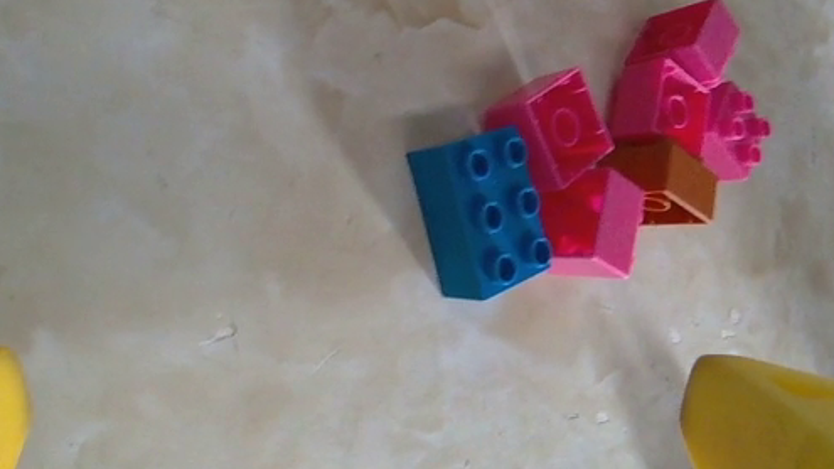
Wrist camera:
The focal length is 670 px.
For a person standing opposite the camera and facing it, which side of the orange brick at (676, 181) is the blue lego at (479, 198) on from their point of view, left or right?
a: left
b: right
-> b: right
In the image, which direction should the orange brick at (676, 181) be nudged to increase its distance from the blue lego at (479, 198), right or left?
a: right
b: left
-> a: right
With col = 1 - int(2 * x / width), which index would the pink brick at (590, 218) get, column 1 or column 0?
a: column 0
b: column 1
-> a: column 0
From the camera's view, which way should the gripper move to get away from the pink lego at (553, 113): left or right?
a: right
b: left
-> b: left
